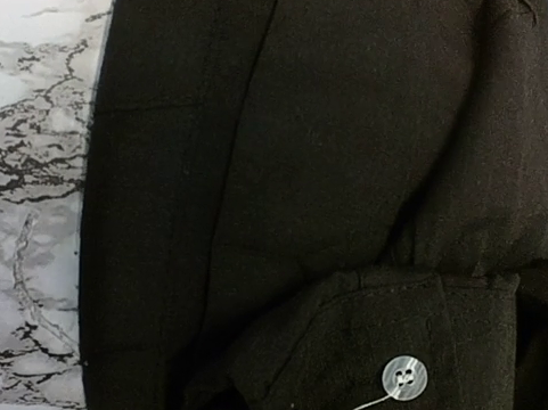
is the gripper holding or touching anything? no gripper is visible in the photo, so nothing can be seen being held or touched.
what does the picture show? a close-up of dark fabric, likely a garment, with a pale four-hole button and a loose light thread, lying on a white and grey marbled surface.
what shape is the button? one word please round
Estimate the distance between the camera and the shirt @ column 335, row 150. 10.8 cm
